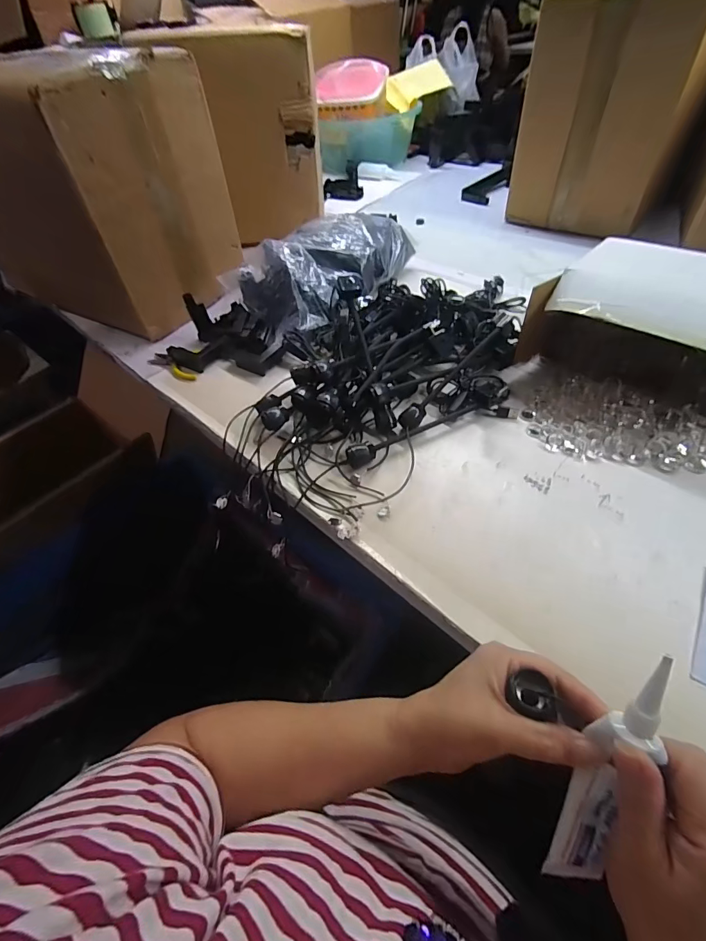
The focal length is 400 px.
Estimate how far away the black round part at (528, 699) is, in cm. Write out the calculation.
Edges: (504, 696), (556, 696)
Actual size ≈ 3.1 cm
Size in the image = 556 - 504 = 52 px
Distance from the camera = focal length * actual size / size in the image = 400 * 3.1 / 52 = 23.8 cm
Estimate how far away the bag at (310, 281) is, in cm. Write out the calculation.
Edges: (250, 312), (395, 219)
Actual size ≈ 32.0 cm
Size in the image = sqrt((395 - 250)^2 + (312 - 219)^2) = 172 px
Distance from the camera = focal length * actual size / size in the image = 400 * 32.0 / 172 = 74.4 cm
